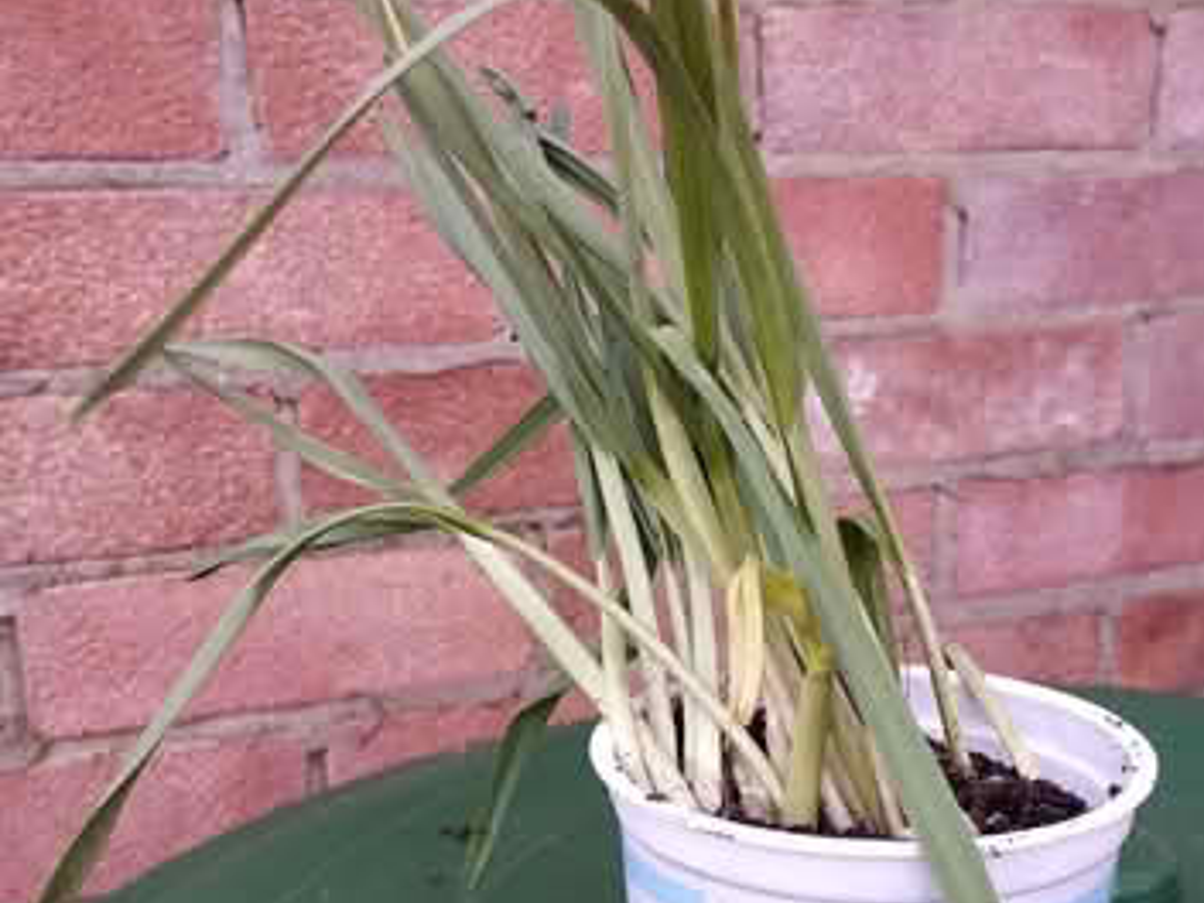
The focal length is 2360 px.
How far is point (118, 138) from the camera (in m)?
0.795
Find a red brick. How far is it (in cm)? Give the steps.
Position in the image: (278, 651)
Opposite edges: (25, 658), (511, 617)
Apparent span = sqrt((511 - 25)^2 + (658 - 617)^2) = 488 px
Real span: about 18.2 cm
Depth = focal length * real span / apparent span = 2360 * 18.2 / 488 = 88.0 cm
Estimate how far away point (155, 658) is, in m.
0.855
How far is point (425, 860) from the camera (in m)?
0.674
